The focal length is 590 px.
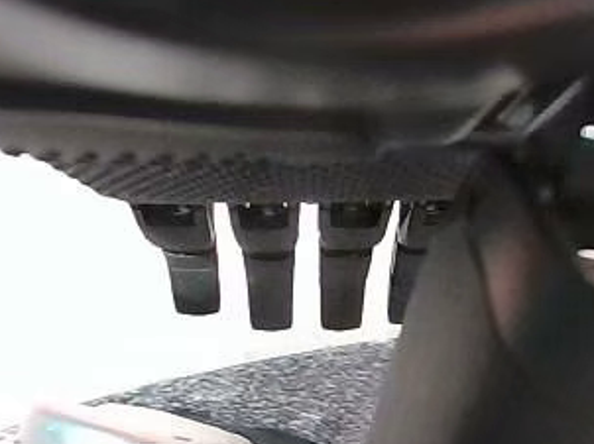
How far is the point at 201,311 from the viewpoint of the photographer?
0.576 feet

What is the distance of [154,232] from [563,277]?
0.10 metres

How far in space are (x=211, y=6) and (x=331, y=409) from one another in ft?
1.76

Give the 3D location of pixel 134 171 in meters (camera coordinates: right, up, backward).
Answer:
(-0.021, 0.006, -0.080)

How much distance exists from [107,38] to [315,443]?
0.54m

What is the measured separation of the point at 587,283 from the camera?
0.05 metres

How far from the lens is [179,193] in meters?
0.09

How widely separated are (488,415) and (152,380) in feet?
1.76

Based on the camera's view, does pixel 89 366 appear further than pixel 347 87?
Yes

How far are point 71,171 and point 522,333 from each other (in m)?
0.06

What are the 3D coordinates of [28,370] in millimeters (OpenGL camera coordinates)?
(-257, -142, -558)

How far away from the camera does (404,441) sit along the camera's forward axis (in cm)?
7.4

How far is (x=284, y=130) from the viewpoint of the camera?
0.211 feet

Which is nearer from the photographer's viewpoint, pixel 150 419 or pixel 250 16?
pixel 250 16

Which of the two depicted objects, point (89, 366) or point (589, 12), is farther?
point (89, 366)

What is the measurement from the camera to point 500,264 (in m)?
0.06

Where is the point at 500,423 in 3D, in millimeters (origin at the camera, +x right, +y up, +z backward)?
(22, -21, -60)

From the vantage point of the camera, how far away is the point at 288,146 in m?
0.07

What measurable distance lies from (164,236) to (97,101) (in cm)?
8.0

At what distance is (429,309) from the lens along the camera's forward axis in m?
0.07

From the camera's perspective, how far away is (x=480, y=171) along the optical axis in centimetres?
6.7
